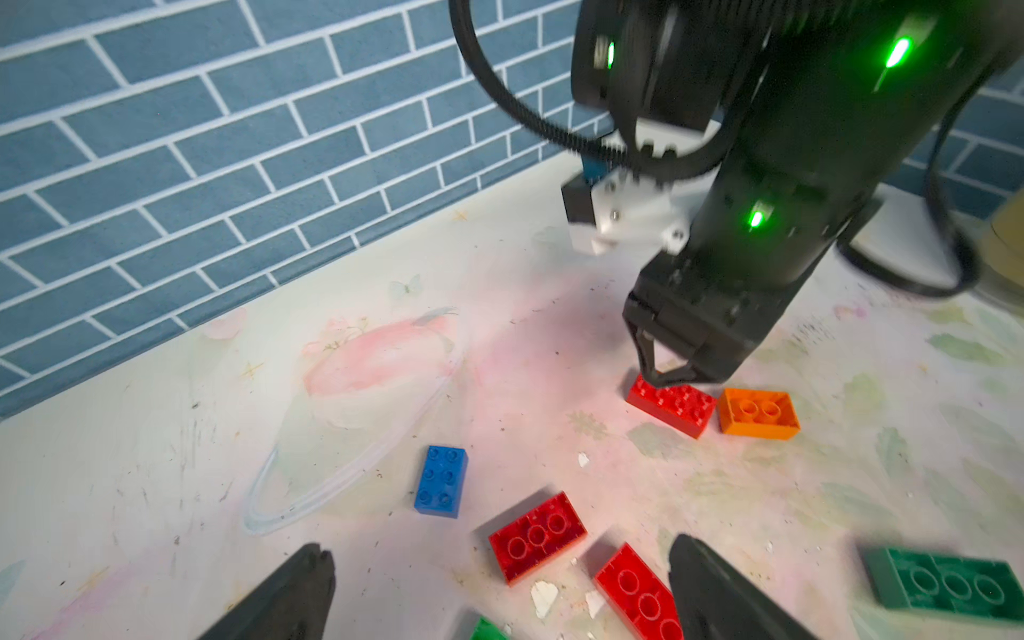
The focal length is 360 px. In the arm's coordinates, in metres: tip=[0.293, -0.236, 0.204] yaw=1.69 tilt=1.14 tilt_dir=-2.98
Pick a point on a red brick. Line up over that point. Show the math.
Red brick: pixel (670, 403)
Going straight down, the gripper lands at: (525, 610)
Offset right in the picture ≈ 0.127 m
Offset up in the picture ≈ 0.130 m
Picture right, in the arm's axes = (cos(yaw), sin(yaw)) = (cos(1.69), sin(1.69)) = (-0.119, 0.993)
Picture up, in the arm's axes = (-sin(yaw), cos(yaw)) = (-0.993, -0.119)
Move = offset right * picture right + offset up * picture up = 0.127 * (-0.119, 0.993) + 0.130 * (-0.993, -0.119) = (-0.144, 0.111) m
Target = tip + move = (0.293, -0.236) + (-0.144, 0.111) = (0.149, -0.125) m
Distance to move = sqrt((-0.144)^2 + 0.111^2) = 0.182 m
Lined up before the move (within 0.02 m)? 0.182 >= 0.02, so no
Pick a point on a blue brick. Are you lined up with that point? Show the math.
Blue brick: pixel (442, 480)
Going straight down, the gripper lands at: (525, 610)
Offset right in the picture ≈ -0.061 m
Offset up in the picture ≈ 0.078 m
Picture right, in the arm's axes = (cos(yaw), sin(yaw)) = (cos(1.69), sin(1.69)) = (-0.119, 0.993)
Picture up, in the arm's axes = (-sin(yaw), cos(yaw)) = (-0.993, -0.119)
Move = offset right * picture right + offset up * picture up = -0.061 * (-0.119, 0.993) + 0.078 * (-0.993, -0.119) = (-0.070, -0.070) m
Target = tip + move = (0.293, -0.236) + (-0.070, -0.070) = (0.223, -0.306) m
Distance to move = sqrt((-0.070)^2 + (-0.070)^2) = 0.099 m
Lined up (within 0.02 m)? 0.099 >= 0.02, so no
